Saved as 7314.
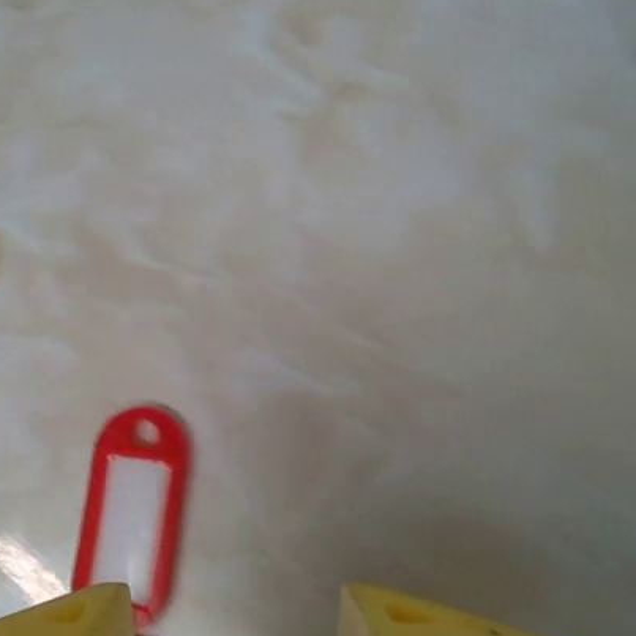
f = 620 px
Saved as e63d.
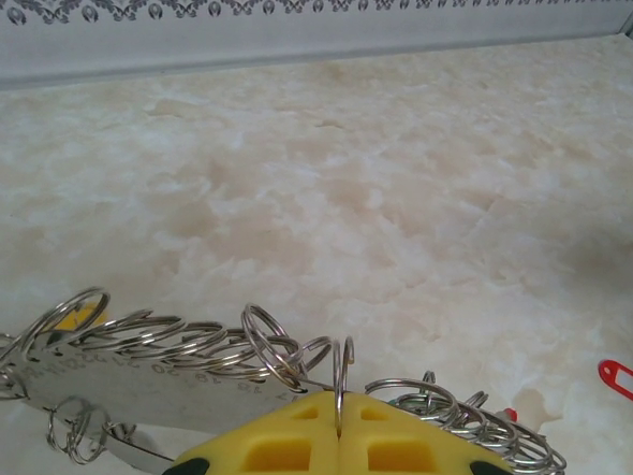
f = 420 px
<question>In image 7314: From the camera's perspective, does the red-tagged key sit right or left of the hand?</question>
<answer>left</answer>
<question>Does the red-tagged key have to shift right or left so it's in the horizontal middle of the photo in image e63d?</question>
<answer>left</answer>
